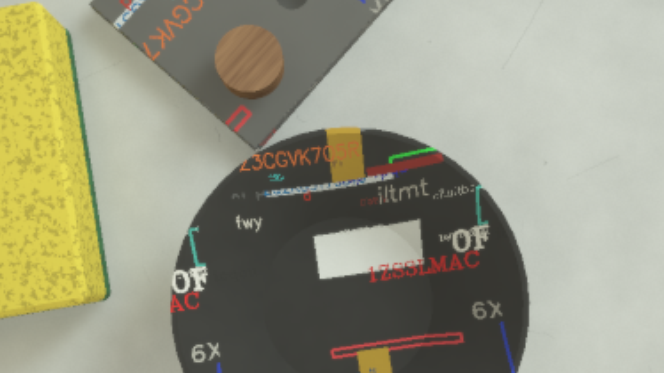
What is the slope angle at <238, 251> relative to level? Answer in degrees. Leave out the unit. 42
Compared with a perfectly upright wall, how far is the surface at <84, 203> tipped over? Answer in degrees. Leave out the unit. 0
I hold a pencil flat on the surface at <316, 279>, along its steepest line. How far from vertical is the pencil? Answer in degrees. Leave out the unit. 90
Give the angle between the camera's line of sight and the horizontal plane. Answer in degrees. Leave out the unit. 83
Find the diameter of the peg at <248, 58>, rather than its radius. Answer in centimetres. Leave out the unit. 3
